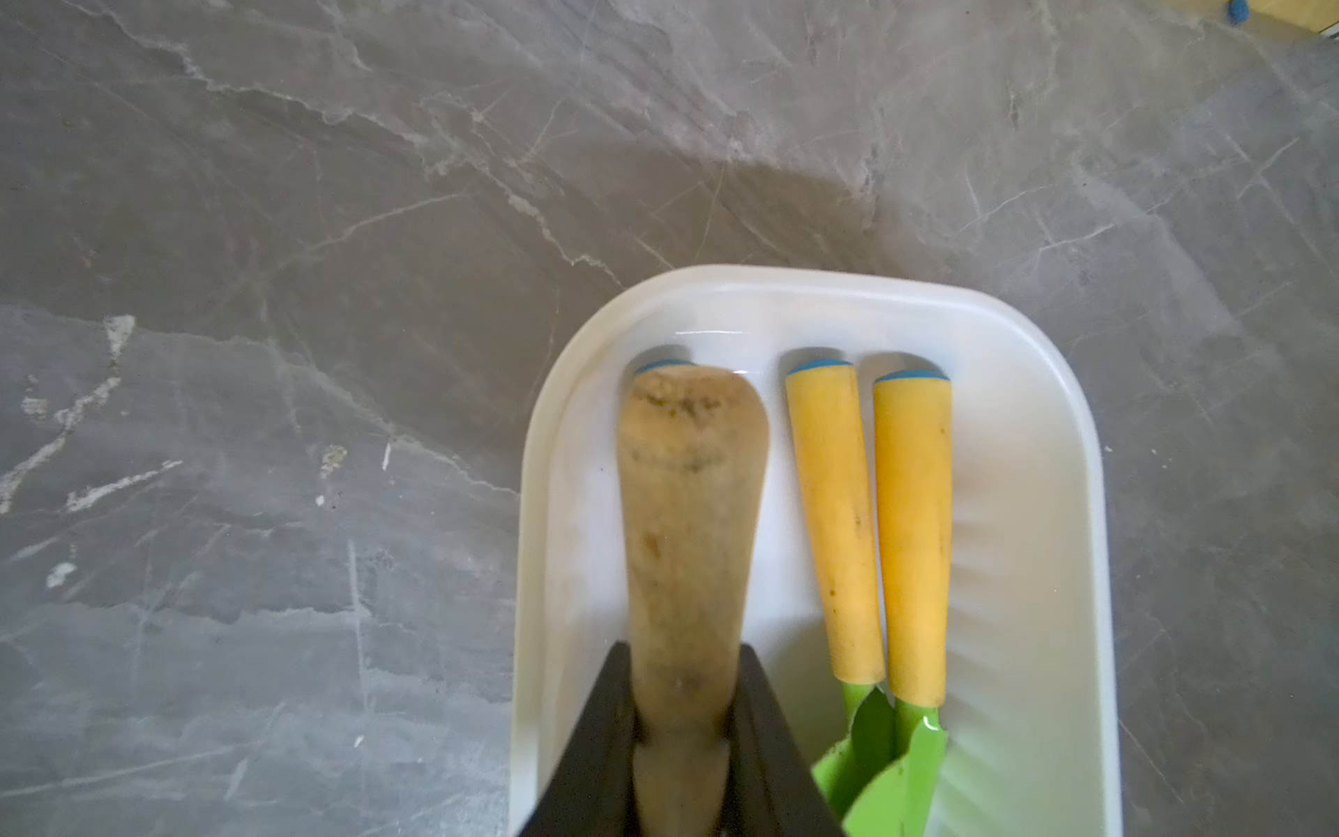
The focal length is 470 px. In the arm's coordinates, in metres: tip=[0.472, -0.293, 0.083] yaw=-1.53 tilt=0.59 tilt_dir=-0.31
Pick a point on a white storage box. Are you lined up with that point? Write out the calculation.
White storage box: pixel (1029, 777)
Spot straight below the gripper: (671, 670)
Error right in the image ≈ 0.125 m
Error up in the image ≈ -0.058 m
Image right, in the arm's axes = (cos(yaw), sin(yaw)) = (cos(-1.53), sin(-1.53)) = (0.041, -0.999)
Image up, in the arm's axes = (-sin(yaw), cos(yaw)) = (0.999, 0.041)
Move = error right · image right + error up · image up = 0.125 · (0.041, -0.999) + (-0.058) · (0.999, 0.041) = (-0.053, -0.127) m
Target = tip + move = (0.472, -0.293) + (-0.053, -0.127) = (0.419, -0.420) m
Distance to move = √((-0.053)² + (-0.127)²) = 0.138 m
Lined up (within 0.02 m)? 0.138 ≥ 0.02, so no
